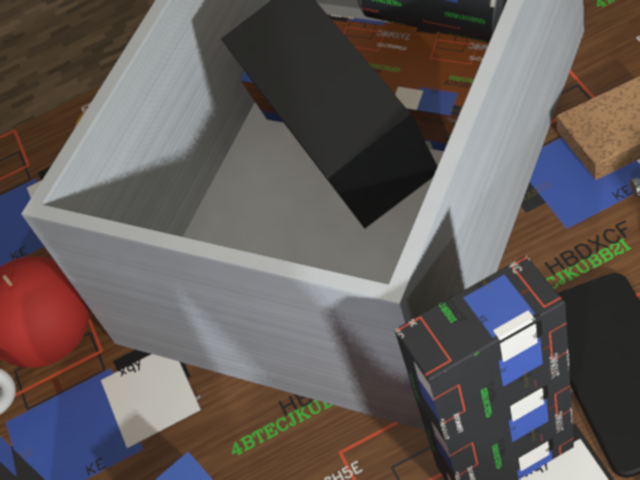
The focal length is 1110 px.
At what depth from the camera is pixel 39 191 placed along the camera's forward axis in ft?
2.37

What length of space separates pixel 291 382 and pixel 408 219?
0.539 ft

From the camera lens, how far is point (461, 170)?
67.7 centimetres

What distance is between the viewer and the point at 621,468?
2.309 ft

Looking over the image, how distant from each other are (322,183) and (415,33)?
139 mm

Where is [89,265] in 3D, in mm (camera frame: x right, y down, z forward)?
(-153, 17, 742)

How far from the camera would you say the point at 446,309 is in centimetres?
59.3

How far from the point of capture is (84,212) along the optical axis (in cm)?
76.1

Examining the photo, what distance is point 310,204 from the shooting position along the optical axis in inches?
34.78

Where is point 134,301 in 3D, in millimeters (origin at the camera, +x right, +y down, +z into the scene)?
(-127, 42, 764)

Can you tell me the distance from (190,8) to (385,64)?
0.15 meters

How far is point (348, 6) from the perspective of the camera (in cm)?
100.2

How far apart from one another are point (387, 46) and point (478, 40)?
0.08 metres

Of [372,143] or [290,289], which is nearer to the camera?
[290,289]

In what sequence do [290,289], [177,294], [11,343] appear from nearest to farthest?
[290,289], [177,294], [11,343]

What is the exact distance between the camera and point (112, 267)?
73.0 centimetres

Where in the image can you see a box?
(493, 376)

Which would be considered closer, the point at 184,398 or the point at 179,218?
the point at 184,398
